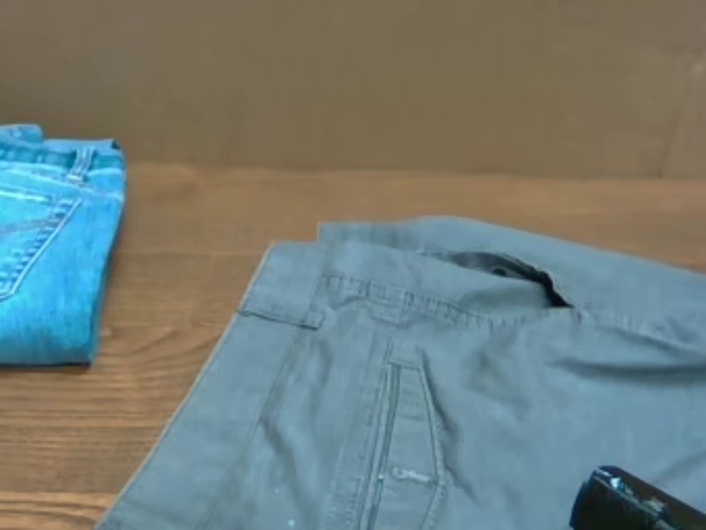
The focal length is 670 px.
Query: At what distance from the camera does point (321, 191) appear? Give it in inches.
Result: Roughly 22.8 in.
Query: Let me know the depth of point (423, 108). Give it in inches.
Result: Estimated at 23.9 in.
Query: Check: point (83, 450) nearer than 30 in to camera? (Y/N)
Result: Y
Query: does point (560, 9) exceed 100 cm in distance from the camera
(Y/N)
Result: N
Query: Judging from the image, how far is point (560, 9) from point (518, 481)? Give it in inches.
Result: My estimate is 16.1 in.
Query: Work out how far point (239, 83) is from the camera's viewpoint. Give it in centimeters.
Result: I'd estimate 57.2 cm.
